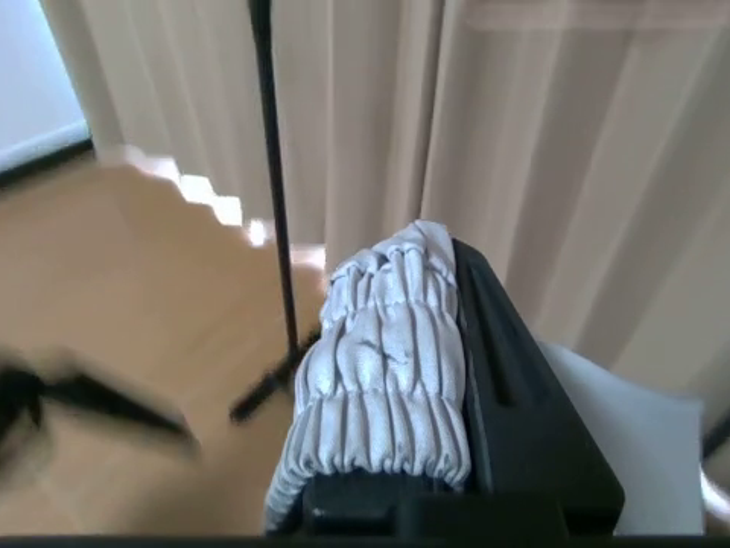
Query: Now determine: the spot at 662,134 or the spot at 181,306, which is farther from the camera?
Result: the spot at 181,306
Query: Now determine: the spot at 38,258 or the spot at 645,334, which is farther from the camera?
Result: the spot at 38,258
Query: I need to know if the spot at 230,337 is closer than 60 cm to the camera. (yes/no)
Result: no
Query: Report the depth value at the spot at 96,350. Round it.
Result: 115 cm
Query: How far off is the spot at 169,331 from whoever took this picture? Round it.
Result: 119 cm
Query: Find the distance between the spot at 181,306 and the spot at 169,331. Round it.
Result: 7 cm
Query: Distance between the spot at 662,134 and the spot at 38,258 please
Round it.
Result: 145 cm
